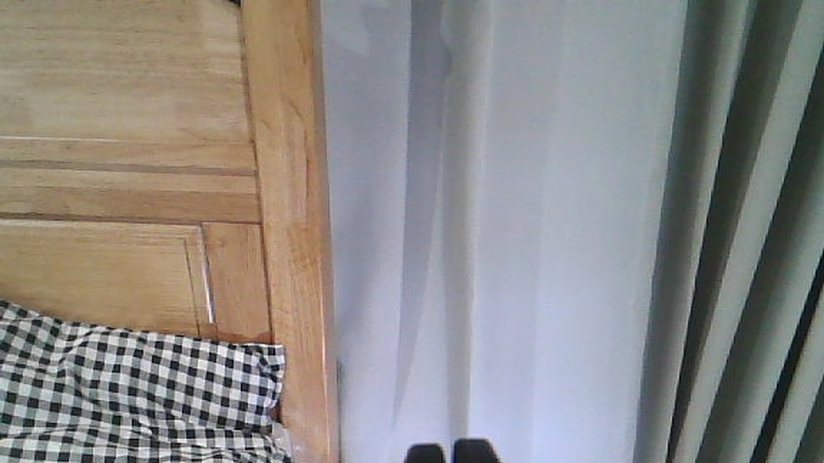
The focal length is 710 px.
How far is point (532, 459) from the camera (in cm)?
97.6
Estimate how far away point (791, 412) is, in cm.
107.3
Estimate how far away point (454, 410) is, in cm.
92.9
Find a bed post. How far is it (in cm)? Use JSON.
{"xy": [281, 35], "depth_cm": 67.4}
